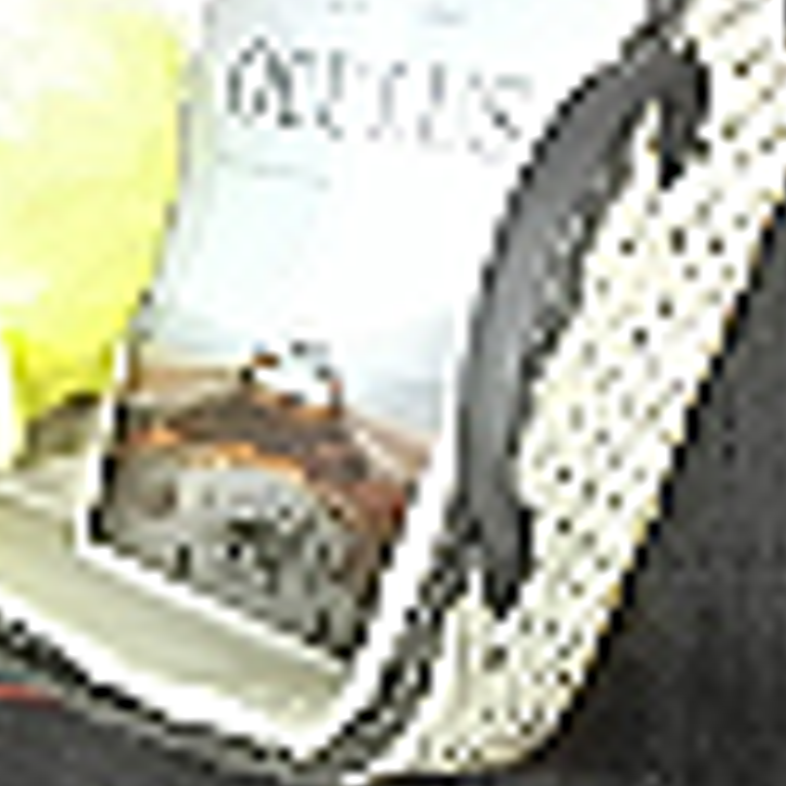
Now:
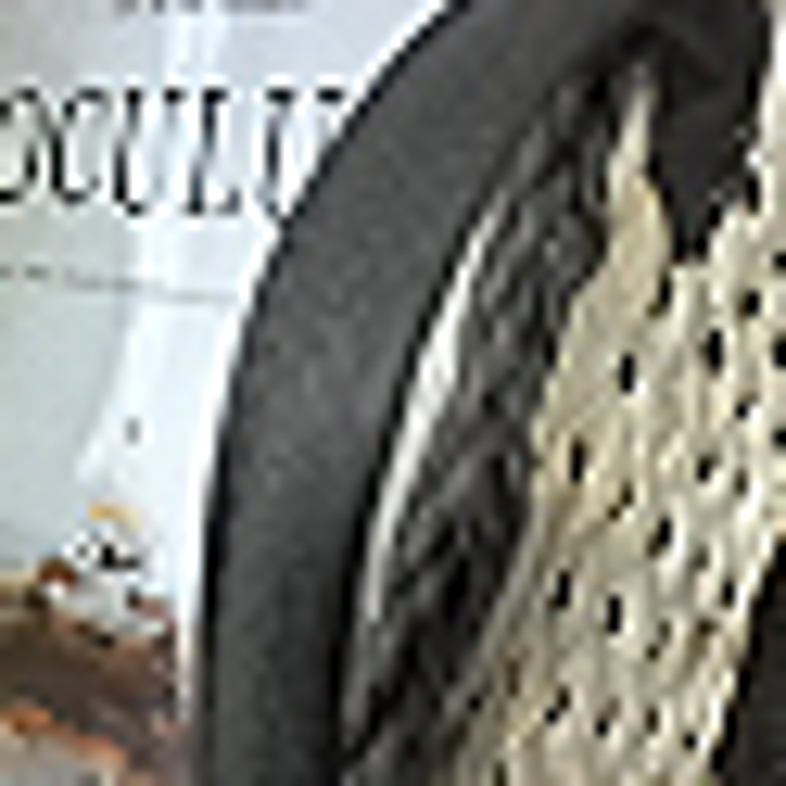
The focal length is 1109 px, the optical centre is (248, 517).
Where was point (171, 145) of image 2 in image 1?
[362, 96]
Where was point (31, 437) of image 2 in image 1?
[251, 273]
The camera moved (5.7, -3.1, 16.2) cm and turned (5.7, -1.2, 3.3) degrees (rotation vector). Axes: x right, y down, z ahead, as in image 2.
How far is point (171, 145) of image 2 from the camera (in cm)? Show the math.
Same point in image 1: (362, 96)
Lens distortion: small
With the camera's turn undone = (362, 96) rotated by (-5.7, 1.2, -3.3) degrees = (361, 211)
Disparity in x = 361 − 171 = 190 px
Pixels from centre = 361 − 248 = 113 px
Depth = (focal length × move right − pixels from centre × move ahead) ÷ disparity = (1109 × 5.7 − 113 × 16.2) ÷ 190 = (6321.3 − 1830.6) ÷ 190 = 4490.7 ÷ 190 = 23.6 cm
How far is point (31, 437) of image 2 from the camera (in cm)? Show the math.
Same point in image 1: (251, 273)
Lens distortion: small
With the camera's turn undone = (251, 273) rotated by (-5.7, 1.2, -3.3) degrees = (263, 386)
Disparity in x = 263 − 31 = 232 px
Pixels from centre = 263 − 248 = 15 px
Depth = (focal length × move right − pixels from centre × move ahead) ÷ disparity = (1109 × 5.7 − 15 × 16.2) ÷ 232 = (6321.3 − 243) ÷ 232 = 6078.3 ÷ 232 = 26.2 cm
